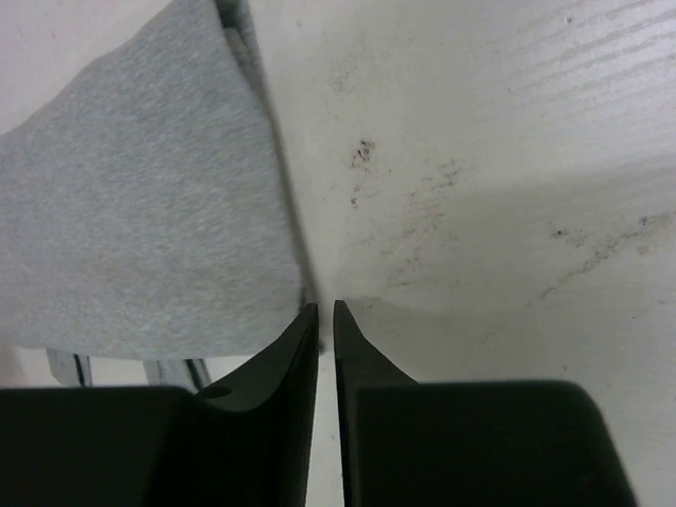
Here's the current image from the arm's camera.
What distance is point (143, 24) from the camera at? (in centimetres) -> 19.5 centimetres
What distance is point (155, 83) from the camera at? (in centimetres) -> 18.3 centimetres
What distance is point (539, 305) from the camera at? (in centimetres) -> 12.5 centimetres
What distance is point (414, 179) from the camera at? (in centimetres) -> 13.8 centimetres
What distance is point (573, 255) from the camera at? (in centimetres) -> 11.7 centimetres
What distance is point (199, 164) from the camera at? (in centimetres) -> 18.3 centimetres
